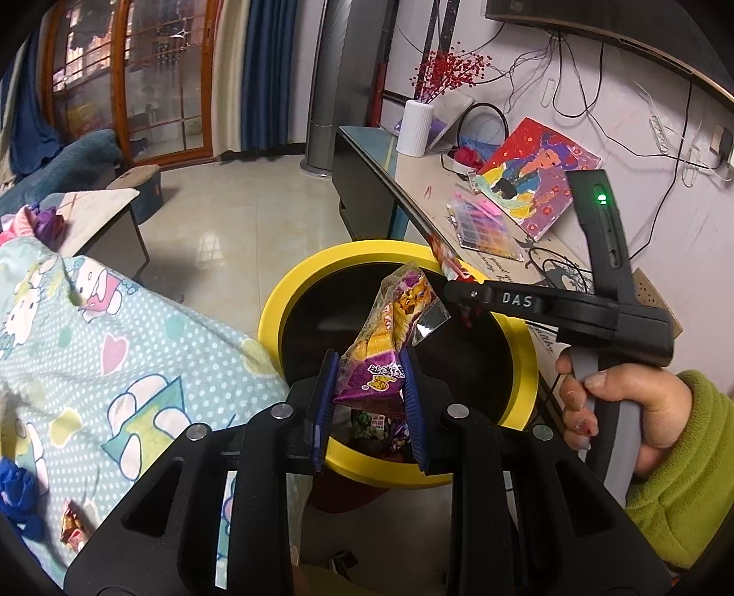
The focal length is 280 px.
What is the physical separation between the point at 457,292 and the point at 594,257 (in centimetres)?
11.8

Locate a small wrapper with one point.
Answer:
(74, 532)

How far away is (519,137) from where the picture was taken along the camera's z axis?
0.646m

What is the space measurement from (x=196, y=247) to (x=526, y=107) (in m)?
1.341

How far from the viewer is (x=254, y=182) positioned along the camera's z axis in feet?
4.959

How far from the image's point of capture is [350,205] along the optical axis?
1070mm

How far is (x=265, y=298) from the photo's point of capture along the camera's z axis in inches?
36.33

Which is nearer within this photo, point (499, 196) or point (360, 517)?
point (360, 517)

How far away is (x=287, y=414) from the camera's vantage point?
77 millimetres

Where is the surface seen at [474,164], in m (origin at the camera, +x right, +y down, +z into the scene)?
(0.345, -0.409, 0.791)

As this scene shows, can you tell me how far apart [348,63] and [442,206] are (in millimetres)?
1248

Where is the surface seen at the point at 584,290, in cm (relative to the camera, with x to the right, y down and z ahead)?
(48.0, -0.3, 48.8)

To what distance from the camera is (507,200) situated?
2.176 feet

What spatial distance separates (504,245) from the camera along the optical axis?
0.511 m

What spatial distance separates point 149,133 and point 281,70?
1210 millimetres

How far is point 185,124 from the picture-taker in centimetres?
155.5

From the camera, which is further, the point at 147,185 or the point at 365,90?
the point at 365,90

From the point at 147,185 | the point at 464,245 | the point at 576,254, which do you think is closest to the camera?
the point at 464,245
